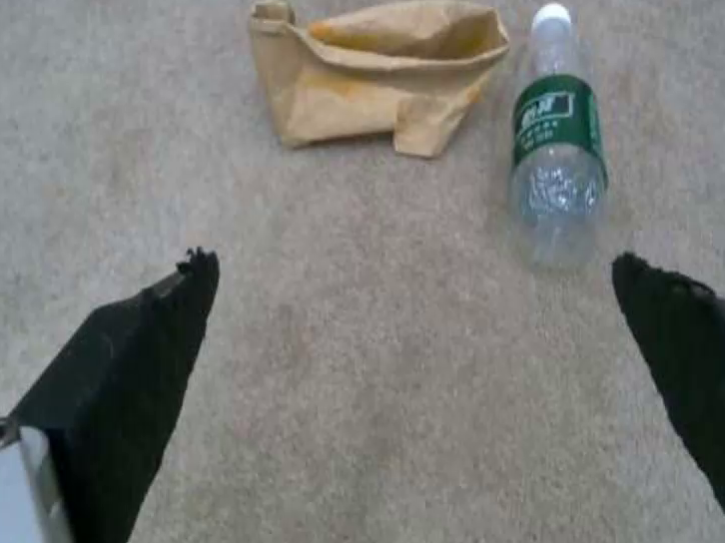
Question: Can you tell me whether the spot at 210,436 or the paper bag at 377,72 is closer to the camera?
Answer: The spot at 210,436.

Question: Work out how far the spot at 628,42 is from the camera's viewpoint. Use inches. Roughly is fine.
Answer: 17 inches.

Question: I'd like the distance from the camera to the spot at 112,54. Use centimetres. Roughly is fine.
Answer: 43 centimetres.

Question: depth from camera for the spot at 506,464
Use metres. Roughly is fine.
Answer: 0.27 metres.

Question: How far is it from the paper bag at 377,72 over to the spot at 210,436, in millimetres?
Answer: 223 millimetres.

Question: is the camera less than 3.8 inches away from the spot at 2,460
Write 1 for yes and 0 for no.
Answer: 1

